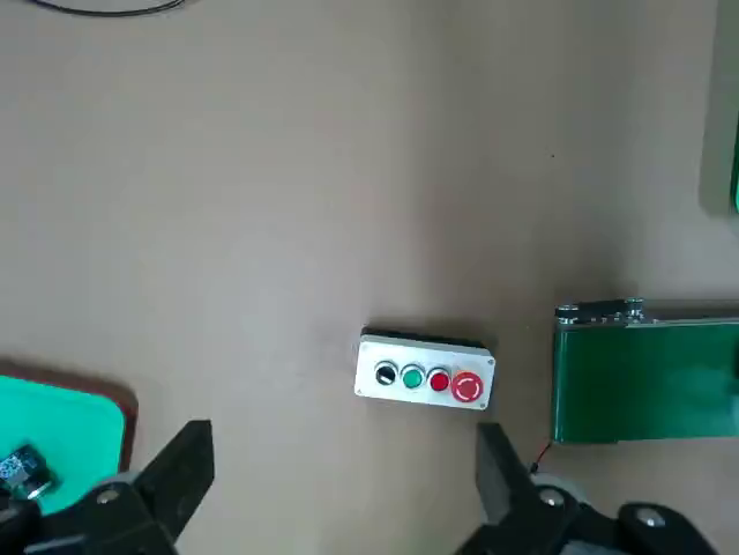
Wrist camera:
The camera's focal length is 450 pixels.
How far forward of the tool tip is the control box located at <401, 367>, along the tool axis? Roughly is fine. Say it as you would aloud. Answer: Thirty-nine centimetres.
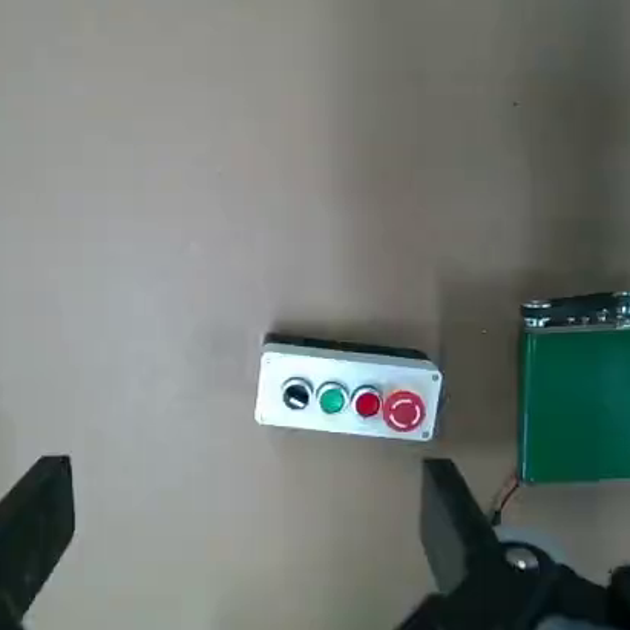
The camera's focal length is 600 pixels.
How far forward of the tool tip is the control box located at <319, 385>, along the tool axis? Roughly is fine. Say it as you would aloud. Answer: Thirty-nine centimetres.
